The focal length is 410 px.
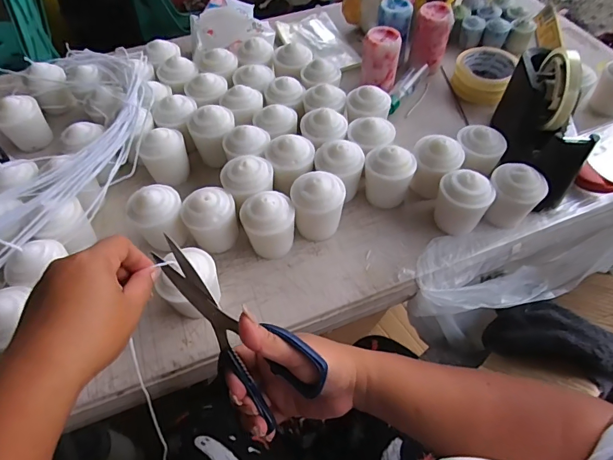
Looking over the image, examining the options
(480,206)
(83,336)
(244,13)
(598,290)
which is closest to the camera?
(83,336)

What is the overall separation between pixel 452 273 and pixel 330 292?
14.3cm

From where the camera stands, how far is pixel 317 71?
0.57 meters

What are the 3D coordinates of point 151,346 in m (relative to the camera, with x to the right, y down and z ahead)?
(-0.154, 0.116, 0.408)

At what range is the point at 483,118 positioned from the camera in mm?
616

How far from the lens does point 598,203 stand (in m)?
0.50

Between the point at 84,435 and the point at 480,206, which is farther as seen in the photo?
the point at 84,435

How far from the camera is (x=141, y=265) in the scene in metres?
0.32

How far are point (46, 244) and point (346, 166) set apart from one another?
31.9 centimetres

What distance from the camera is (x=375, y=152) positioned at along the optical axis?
1.559ft

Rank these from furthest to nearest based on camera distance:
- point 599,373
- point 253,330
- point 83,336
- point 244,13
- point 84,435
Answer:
point 84,435 > point 244,13 > point 599,373 > point 253,330 > point 83,336

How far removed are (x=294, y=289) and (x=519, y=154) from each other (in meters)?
0.33

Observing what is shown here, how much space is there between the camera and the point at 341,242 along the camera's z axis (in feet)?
1.55

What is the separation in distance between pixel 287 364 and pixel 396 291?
0.598ft

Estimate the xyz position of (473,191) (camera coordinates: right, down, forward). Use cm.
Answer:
(17.3, -4.0, 42.6)

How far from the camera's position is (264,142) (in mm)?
491

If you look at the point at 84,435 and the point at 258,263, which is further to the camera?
the point at 84,435

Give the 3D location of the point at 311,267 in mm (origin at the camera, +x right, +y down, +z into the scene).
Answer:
(6, 42, 456)

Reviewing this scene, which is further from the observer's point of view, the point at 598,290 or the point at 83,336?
the point at 598,290

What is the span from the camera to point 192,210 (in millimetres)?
427

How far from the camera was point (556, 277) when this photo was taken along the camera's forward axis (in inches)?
23.16

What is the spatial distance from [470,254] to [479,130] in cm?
14.7

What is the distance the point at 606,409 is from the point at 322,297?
0.825 ft
